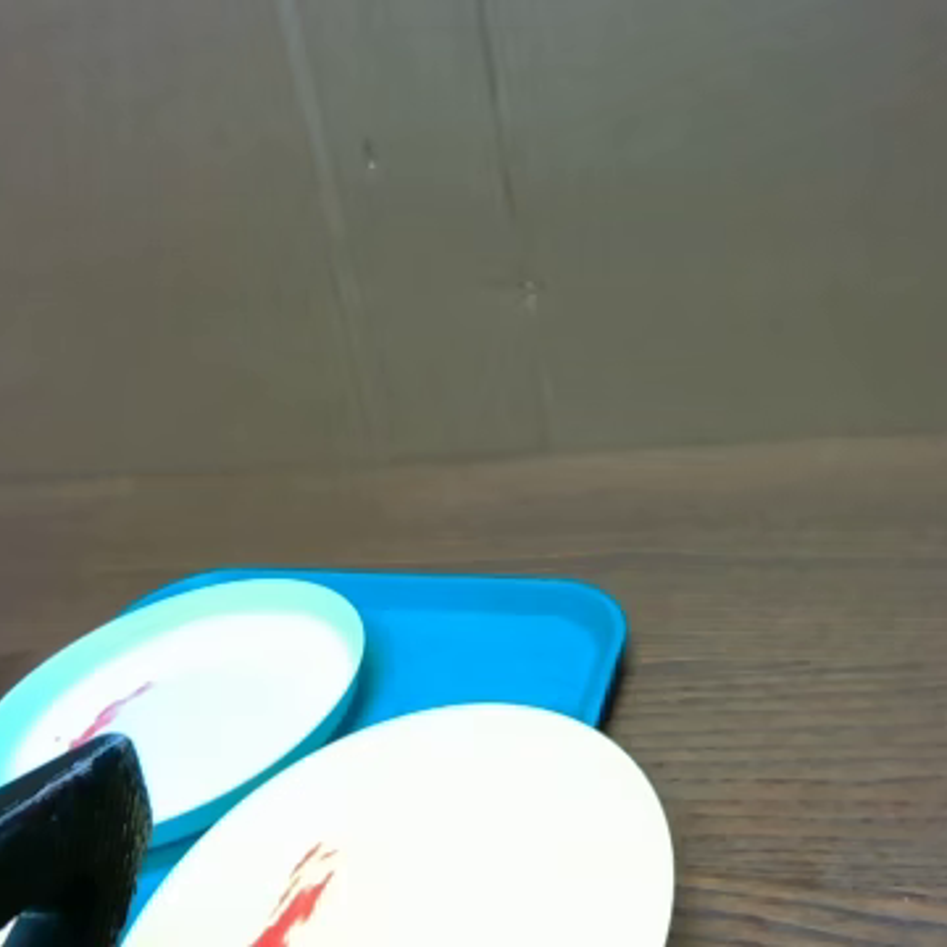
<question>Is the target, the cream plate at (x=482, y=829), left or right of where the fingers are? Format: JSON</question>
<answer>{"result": "left"}</answer>
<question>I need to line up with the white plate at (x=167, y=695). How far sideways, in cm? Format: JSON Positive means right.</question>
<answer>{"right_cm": -19.8}</answer>
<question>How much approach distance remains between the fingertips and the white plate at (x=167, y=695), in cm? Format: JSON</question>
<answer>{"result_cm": 27.5}</answer>
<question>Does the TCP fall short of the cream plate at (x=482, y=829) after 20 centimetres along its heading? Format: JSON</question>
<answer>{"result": false}</answer>
